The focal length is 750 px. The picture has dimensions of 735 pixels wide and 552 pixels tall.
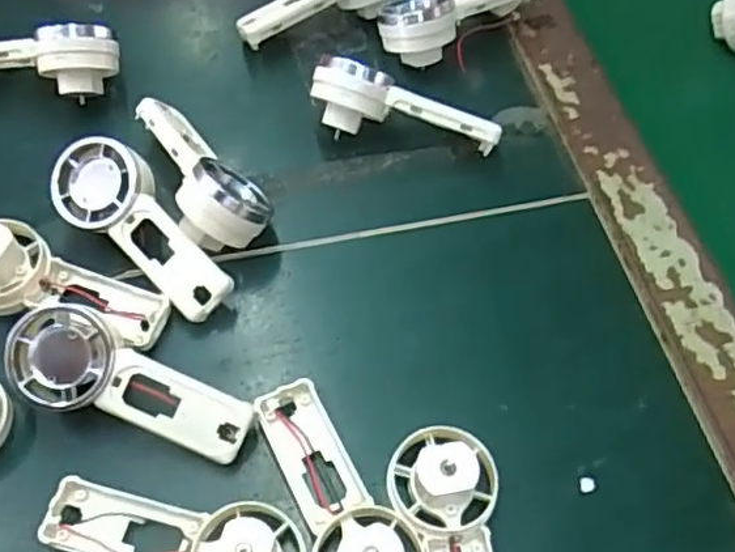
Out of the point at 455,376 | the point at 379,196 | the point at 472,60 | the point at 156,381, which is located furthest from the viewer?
the point at 472,60

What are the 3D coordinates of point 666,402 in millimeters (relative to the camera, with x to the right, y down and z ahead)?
(122, 51, 309)

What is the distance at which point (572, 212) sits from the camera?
0.358 meters

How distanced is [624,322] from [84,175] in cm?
24.1

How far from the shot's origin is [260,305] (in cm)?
32.8

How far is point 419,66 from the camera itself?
39.3 centimetres

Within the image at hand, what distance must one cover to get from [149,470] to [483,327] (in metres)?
0.149

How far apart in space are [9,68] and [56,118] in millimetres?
43

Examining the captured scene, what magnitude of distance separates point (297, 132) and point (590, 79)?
0.159m

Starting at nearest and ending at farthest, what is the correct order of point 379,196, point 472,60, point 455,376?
point 455,376, point 379,196, point 472,60

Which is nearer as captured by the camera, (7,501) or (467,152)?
(7,501)

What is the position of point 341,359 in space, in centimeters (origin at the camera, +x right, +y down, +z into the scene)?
(-1.1, 3.5, 31.5)

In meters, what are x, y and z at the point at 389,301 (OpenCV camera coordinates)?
(0.009, 0.011, 0.330)

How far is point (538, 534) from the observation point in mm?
280

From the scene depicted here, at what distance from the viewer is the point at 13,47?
1.173 ft

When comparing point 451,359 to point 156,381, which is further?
point 451,359

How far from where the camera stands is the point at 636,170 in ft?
1.219

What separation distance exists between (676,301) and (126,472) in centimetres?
24.3

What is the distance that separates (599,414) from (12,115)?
1.020 ft

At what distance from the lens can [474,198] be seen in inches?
14.13

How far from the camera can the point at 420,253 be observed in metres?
0.345

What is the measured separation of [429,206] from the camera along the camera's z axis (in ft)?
1.165
